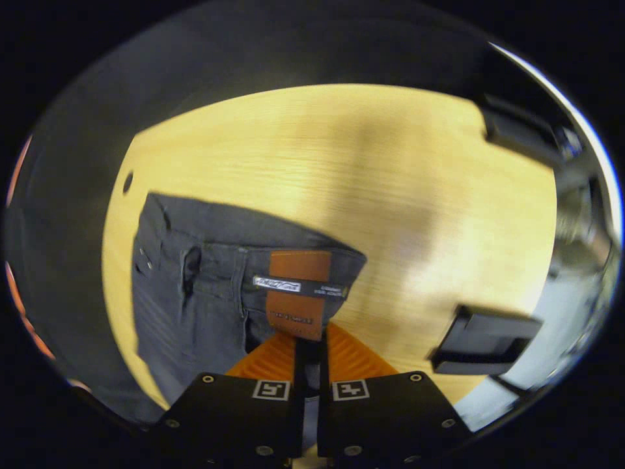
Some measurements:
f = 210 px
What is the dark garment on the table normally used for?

Wearing on the legs

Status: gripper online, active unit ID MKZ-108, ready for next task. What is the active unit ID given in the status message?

The active unit ID is MKZ-108.

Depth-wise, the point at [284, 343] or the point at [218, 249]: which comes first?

the point at [284, 343]

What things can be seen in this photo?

A dark pair of pants with a brown patch and a tag lies on a light wooden surface, with black fittings at the right and a black and orange gripper at the bottom.

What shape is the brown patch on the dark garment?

Roughly rectangular

